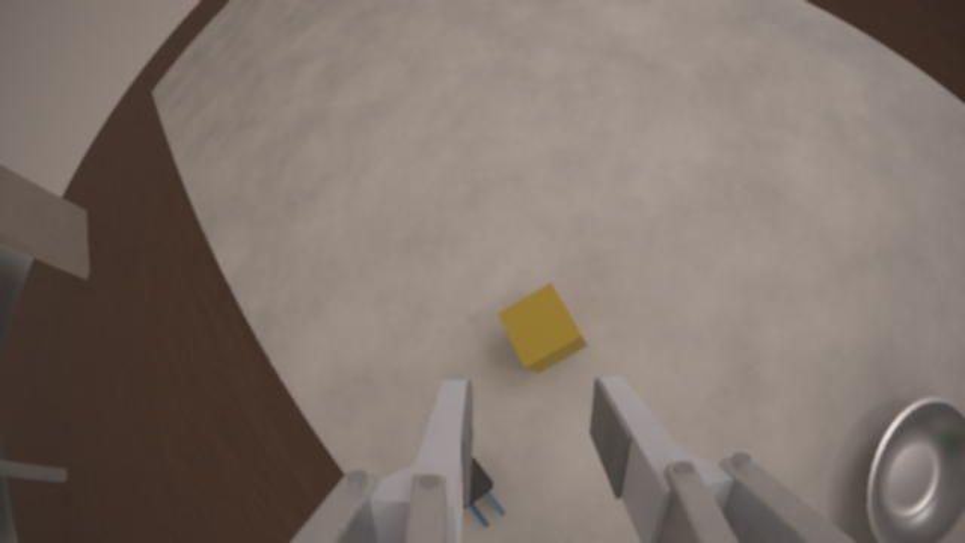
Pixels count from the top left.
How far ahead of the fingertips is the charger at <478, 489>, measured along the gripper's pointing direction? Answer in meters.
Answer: 0.067
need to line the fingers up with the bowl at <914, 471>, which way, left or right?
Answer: right
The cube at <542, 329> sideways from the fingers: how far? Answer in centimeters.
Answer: right 1.3
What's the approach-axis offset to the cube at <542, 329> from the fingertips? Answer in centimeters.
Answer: 8.5
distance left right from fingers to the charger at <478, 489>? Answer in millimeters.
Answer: left 20
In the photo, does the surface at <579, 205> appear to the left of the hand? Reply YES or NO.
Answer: NO
